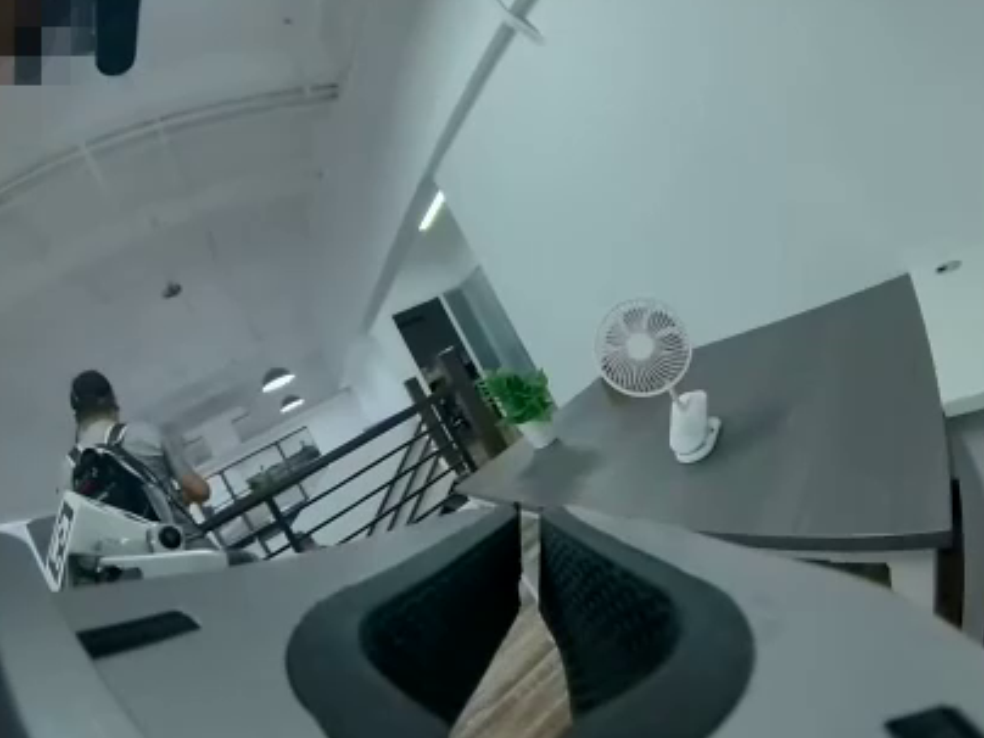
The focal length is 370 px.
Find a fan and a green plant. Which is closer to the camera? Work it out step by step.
Fan: pixel (641, 339), depth ≈ 52.5 cm
Green plant: pixel (522, 395), depth ≈ 108.6 cm
Comparison: 52.5 < 108.6
Closer: fan
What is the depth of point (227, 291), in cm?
416.6
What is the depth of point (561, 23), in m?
1.066
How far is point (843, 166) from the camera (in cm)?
68.6
